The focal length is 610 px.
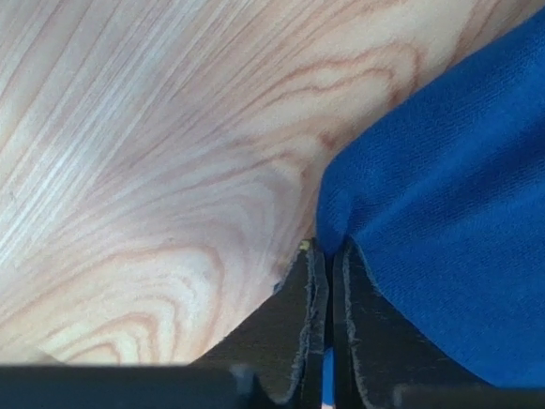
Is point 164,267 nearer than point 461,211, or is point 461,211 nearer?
point 461,211

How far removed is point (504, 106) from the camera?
121 mm

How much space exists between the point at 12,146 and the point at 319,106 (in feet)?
0.23

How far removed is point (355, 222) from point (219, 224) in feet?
0.11

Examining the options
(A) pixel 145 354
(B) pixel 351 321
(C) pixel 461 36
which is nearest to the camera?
(B) pixel 351 321

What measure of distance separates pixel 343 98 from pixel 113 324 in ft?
0.31

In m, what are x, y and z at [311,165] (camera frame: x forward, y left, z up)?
(0.139, -0.009, 0.009)

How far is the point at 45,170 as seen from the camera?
147 millimetres

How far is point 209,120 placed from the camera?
0.442 feet

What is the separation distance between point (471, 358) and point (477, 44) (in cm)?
9.5

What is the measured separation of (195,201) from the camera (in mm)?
148

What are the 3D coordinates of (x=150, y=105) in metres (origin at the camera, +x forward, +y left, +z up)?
(0.134, 0.026, 0.022)

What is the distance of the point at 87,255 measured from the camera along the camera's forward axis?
16.2cm

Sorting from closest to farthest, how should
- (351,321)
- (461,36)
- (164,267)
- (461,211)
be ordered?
(351,321) < (461,36) < (461,211) < (164,267)

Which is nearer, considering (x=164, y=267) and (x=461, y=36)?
(x=461, y=36)

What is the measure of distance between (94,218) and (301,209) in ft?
0.17

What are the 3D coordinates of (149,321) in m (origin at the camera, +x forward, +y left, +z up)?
(0.175, 0.034, -0.032)

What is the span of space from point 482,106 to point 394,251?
0.143ft

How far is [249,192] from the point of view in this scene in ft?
0.48

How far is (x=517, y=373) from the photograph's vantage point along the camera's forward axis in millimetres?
174

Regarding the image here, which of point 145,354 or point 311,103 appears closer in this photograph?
point 311,103

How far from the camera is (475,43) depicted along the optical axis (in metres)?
0.12

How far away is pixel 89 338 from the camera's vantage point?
18.1 cm
